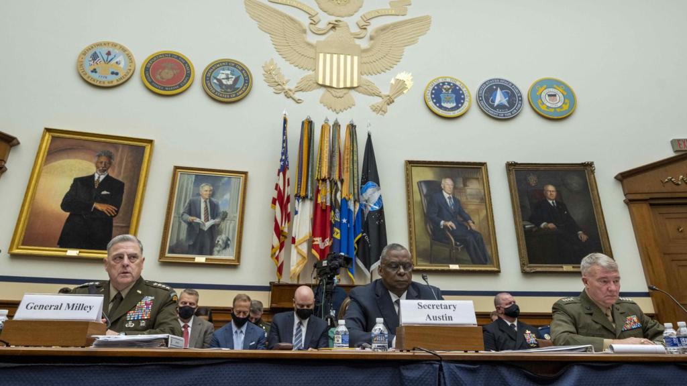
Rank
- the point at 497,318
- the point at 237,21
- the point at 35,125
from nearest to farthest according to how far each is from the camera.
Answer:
the point at 497,318 < the point at 35,125 < the point at 237,21

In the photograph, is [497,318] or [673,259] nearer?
[497,318]

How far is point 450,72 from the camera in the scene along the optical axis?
7.33m

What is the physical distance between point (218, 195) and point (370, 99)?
2745 mm

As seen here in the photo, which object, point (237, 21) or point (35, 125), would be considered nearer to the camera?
point (35, 125)

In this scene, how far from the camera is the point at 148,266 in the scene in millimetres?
5699

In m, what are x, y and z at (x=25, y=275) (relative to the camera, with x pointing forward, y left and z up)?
(5.39, 3.79, -0.98)

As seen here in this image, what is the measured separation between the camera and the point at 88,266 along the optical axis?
555cm

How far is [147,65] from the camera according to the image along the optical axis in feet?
21.7

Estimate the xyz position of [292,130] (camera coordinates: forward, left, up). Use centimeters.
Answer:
(671, 75, 93)

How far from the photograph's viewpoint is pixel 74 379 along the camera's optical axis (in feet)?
5.52

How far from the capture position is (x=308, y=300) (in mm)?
4492

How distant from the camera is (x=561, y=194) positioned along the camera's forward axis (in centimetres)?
660

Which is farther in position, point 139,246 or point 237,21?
point 237,21

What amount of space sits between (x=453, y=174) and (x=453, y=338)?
4805 mm

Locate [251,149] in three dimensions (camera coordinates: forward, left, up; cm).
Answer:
(650, 133, 63)

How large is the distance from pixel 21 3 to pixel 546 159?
26.7 ft

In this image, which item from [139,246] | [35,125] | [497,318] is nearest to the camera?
[139,246]

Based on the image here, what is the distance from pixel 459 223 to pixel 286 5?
449 cm

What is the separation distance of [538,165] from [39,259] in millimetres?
6843

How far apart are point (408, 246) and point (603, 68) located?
4606mm

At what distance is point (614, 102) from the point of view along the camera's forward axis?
7262 mm

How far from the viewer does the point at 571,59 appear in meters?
7.59
